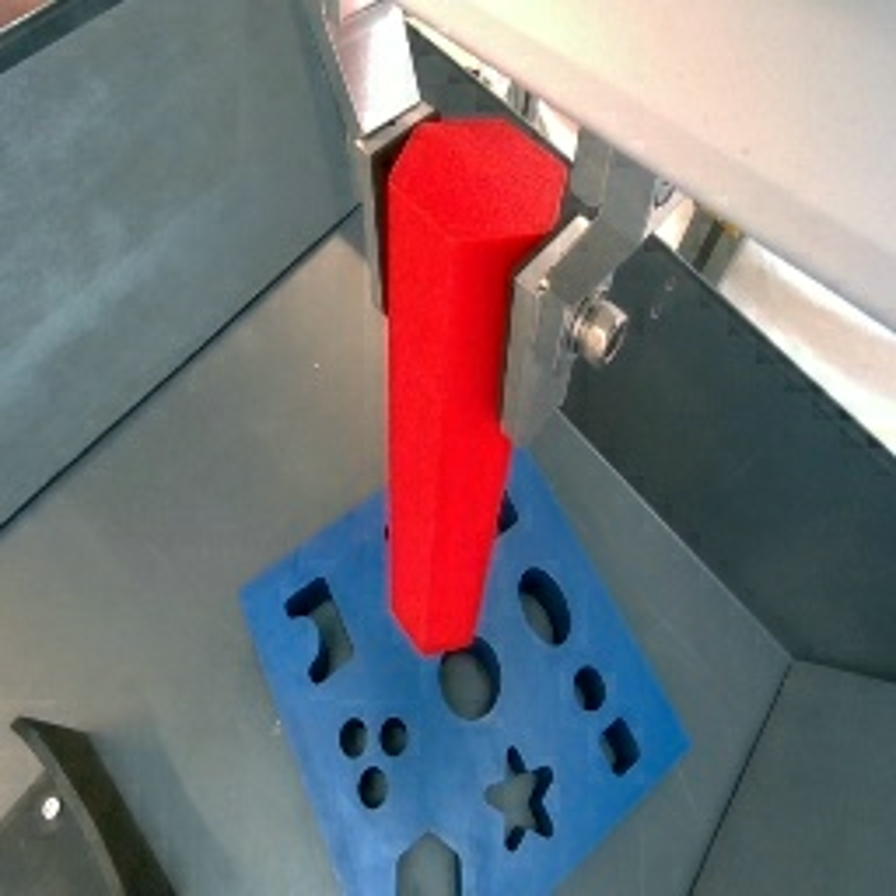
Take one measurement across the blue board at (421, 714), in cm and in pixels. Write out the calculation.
Real size ≈ 23.0 cm
Opposite edges: (302, 774), (618, 616)
Size in pixels = sqrt((618 - 302)^2 + (774 - 616)^2) = 353 px
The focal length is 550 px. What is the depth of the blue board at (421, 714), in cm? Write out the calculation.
Distance = focal length * real size / size in pixels = 550 * 23.0 / 353 = 35.8 cm
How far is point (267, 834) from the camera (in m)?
0.379
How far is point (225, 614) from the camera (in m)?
0.428
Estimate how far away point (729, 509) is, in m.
0.424
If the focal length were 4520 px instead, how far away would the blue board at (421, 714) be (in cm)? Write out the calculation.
Distance = focal length * real size / size in pixels = 4520 * 23.0 / 353 = 294.5 cm
